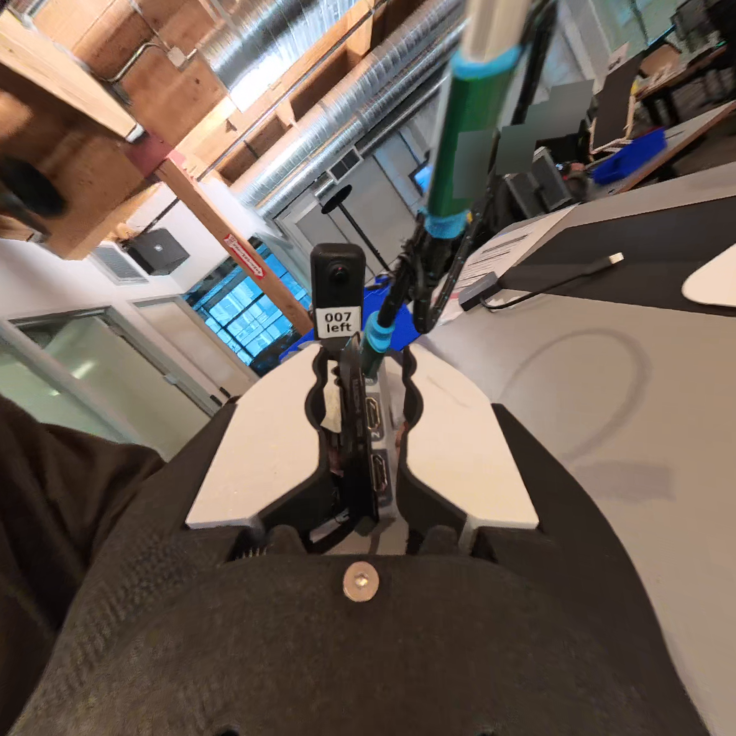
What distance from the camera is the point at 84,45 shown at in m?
2.04

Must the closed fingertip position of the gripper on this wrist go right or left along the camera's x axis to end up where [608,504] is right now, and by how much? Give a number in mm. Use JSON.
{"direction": "right", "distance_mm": 108}

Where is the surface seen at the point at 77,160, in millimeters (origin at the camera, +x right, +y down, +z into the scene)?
(-2356, -1687, 2505)

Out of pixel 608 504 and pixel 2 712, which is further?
pixel 2 712

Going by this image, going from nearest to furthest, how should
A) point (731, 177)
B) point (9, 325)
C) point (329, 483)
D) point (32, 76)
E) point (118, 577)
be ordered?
point (118, 577), point (329, 483), point (731, 177), point (32, 76), point (9, 325)

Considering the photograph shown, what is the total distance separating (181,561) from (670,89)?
16.930 ft

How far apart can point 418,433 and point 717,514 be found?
0.12 m

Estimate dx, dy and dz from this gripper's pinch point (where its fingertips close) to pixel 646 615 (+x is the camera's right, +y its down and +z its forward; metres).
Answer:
(0.045, 0.048, -0.095)

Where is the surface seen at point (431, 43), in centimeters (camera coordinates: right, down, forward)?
(85.9, -439.1, 418.3)

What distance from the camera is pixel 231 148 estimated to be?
3.39 m

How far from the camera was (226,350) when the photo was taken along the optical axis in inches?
167.10

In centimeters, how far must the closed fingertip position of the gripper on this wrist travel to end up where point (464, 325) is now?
29.7

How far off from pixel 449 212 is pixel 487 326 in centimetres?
30.6

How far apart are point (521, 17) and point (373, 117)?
5.94 meters

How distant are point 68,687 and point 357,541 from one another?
199 millimetres

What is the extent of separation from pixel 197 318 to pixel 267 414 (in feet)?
15.13

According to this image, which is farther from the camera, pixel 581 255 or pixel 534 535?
pixel 581 255

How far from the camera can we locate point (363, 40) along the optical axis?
11.889 ft

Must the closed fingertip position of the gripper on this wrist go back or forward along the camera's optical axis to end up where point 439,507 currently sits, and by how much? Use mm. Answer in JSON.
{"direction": "back", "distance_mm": 78}

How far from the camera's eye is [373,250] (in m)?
3.57

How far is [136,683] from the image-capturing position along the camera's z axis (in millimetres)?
40

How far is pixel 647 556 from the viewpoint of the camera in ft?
0.38

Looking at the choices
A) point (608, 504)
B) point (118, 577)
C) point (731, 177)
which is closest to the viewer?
point (118, 577)

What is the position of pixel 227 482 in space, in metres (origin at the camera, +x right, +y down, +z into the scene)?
(-0.032, 0.026, 0.070)

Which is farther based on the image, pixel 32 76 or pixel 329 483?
pixel 32 76

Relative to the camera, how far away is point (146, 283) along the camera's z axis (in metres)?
3.60

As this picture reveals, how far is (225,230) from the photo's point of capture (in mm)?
2752
